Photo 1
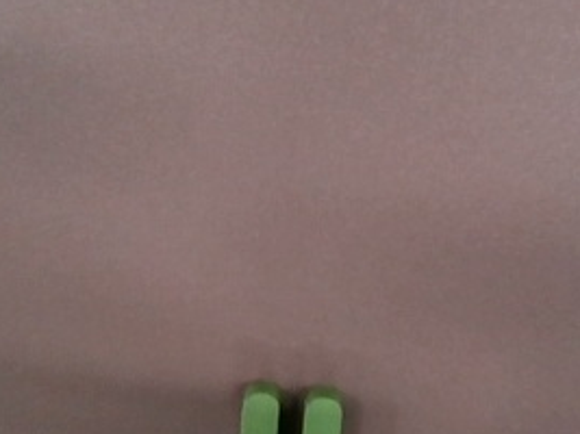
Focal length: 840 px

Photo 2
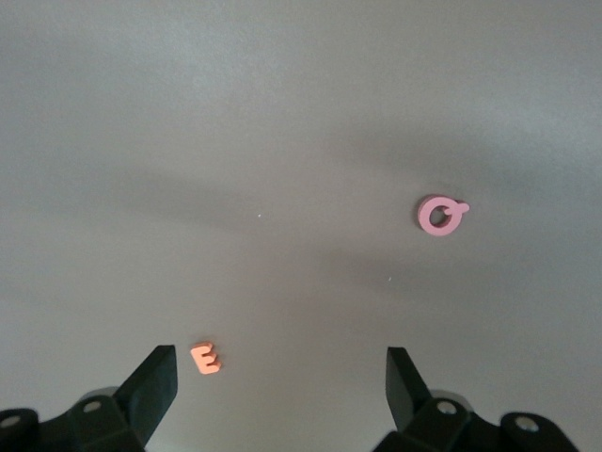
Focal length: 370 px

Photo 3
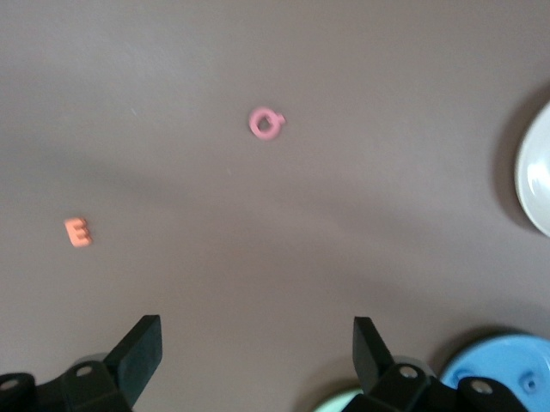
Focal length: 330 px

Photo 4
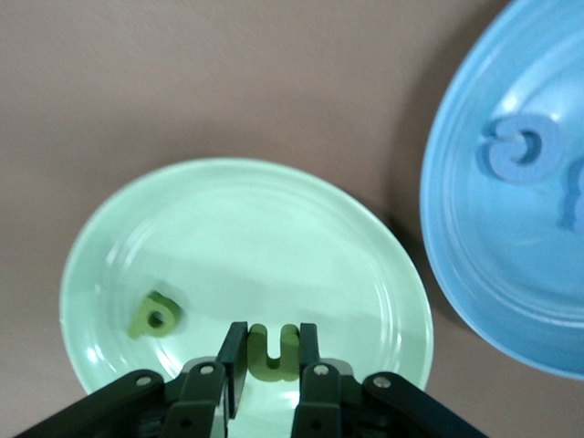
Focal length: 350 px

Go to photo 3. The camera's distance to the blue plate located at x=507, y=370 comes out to 45.1 centimetres.
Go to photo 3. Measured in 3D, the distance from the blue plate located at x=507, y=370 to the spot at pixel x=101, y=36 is 65.5 centimetres.
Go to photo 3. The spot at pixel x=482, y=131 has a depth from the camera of 39.5 centimetres.
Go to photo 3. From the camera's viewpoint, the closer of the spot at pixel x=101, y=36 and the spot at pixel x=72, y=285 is the spot at pixel x=101, y=36.
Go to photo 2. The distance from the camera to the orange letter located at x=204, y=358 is 36.1 centimetres.
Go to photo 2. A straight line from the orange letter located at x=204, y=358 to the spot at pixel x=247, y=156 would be 20.4 centimetres long.
